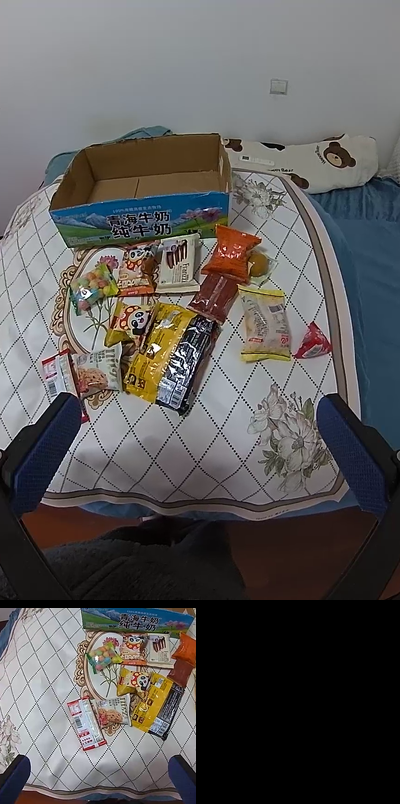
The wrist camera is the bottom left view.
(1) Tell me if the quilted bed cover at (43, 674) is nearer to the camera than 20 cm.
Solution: No
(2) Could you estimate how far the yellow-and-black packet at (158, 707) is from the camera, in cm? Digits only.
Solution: 36.3
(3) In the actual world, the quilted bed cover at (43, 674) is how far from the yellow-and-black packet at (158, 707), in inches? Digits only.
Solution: 11.0
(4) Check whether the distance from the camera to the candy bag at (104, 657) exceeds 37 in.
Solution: No
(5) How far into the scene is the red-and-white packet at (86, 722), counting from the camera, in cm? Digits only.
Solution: 36.3
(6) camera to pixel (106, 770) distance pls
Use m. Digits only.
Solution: 0.365
